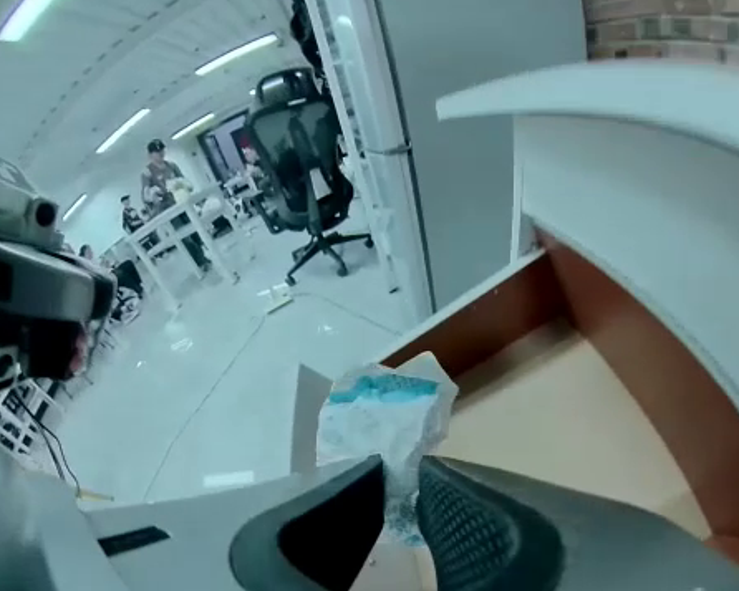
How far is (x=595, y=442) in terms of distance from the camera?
15.5 cm

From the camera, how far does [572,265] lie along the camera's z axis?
0.567 ft

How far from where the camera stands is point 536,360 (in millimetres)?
250

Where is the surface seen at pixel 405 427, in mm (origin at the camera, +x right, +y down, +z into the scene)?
(15, 59, 100)

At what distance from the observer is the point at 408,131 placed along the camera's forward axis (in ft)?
1.628

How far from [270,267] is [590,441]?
224.2 centimetres

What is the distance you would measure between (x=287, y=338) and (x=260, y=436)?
532 millimetres

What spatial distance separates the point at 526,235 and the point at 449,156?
41.5 centimetres

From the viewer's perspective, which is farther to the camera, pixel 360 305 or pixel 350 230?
pixel 350 230

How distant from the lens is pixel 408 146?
513 mm

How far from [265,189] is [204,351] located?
3.467 feet

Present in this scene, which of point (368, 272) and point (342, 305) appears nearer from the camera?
point (342, 305)

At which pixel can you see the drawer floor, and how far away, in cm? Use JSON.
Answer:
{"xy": [595, 401], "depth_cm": 17.7}

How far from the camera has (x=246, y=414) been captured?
3.231ft

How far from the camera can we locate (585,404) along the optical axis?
18.3cm

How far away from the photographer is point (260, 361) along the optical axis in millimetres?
1218

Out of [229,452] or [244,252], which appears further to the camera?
[244,252]

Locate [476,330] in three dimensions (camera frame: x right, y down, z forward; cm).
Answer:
(12.0, 3.8, 26.3)

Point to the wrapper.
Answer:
(381, 413)
